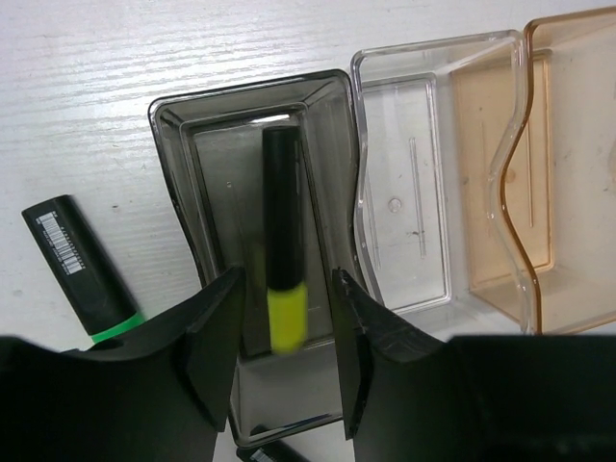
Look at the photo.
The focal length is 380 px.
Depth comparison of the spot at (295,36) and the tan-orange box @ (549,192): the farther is the tan-orange box @ (549,192).
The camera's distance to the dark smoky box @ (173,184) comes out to 14.6 cm.
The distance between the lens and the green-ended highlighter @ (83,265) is 19.4 cm.
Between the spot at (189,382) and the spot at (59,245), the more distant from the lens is the spot at (59,245).
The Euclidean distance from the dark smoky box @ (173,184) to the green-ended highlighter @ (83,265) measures 8.6 cm.
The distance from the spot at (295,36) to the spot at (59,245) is 16.5 cm.
